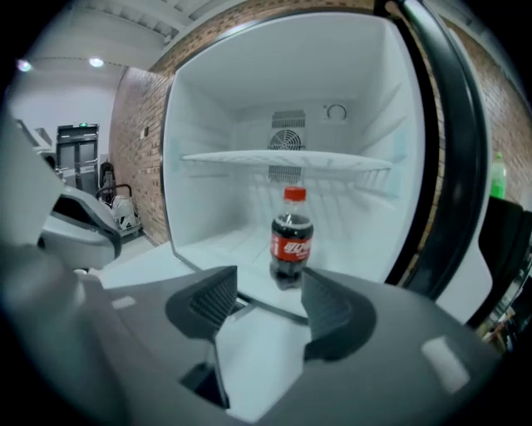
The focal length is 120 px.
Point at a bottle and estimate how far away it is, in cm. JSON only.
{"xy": [293, 230], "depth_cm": 15.4}
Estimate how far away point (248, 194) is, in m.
0.38
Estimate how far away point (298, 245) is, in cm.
15.3
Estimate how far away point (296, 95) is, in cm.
24.3
